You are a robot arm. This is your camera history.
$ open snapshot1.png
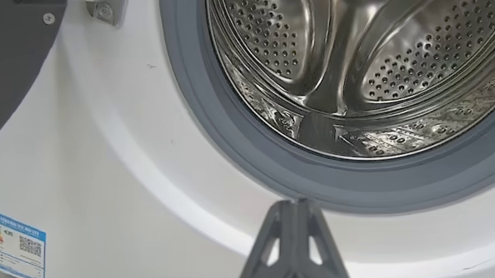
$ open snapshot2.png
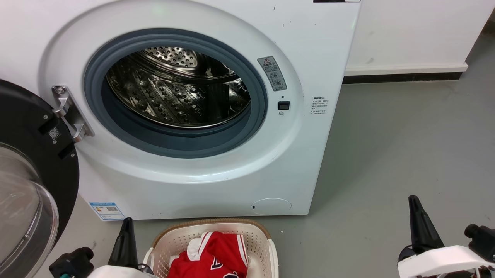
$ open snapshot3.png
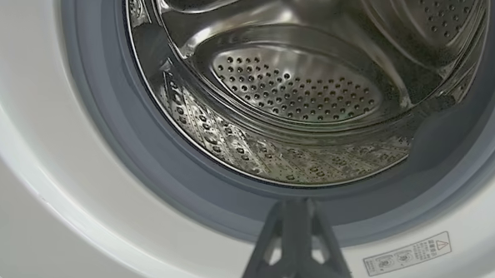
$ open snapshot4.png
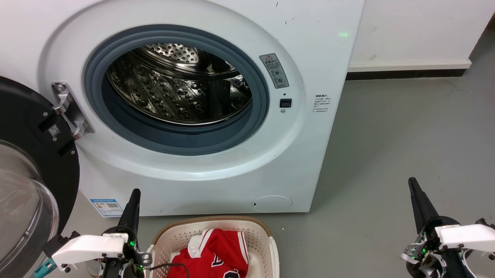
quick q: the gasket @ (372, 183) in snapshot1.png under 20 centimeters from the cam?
nope
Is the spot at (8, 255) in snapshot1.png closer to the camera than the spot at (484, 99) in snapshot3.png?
nope
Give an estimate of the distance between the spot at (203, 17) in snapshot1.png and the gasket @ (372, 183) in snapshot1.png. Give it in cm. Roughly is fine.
22
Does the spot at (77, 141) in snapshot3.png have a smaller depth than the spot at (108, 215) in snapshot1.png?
yep
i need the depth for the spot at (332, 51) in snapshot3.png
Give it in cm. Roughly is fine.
68
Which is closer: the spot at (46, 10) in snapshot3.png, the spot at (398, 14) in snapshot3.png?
spot at (46, 10) in snapshot3.png
